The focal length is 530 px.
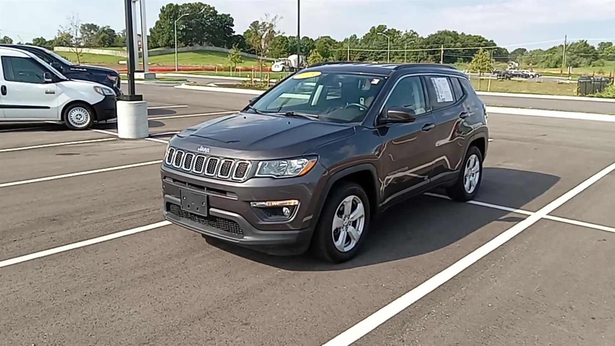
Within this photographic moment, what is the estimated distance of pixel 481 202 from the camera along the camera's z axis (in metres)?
7.18

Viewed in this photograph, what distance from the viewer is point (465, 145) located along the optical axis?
6789mm

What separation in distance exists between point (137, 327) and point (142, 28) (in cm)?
4475

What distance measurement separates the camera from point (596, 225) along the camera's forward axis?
6.25 m

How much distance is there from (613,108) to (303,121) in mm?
24358

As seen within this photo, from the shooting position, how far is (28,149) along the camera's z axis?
33.8ft

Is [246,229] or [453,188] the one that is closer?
[246,229]

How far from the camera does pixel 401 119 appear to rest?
5066 mm

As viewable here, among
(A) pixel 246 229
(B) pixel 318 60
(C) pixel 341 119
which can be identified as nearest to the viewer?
(A) pixel 246 229

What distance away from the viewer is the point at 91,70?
16.8m

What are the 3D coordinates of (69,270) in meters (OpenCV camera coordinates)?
(-2.04, 0.83, 4.55)

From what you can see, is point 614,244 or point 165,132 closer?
point 614,244

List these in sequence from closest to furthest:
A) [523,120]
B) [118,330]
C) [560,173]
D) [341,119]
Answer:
[118,330] < [341,119] < [560,173] < [523,120]

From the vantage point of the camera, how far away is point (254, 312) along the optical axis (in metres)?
3.88

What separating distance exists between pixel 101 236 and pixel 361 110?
9.57ft

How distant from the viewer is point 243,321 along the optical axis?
3748 mm

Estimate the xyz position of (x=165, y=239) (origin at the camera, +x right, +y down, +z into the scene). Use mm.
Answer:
(-1433, 669, 5352)

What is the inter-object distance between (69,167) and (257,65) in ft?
138

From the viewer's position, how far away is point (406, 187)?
5.63m

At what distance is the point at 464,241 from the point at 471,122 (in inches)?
78.1

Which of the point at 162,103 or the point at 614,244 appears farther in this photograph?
the point at 162,103

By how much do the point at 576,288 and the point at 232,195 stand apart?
9.80 ft

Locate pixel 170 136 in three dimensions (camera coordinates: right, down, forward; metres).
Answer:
(-3.22, -0.86, 12.47)
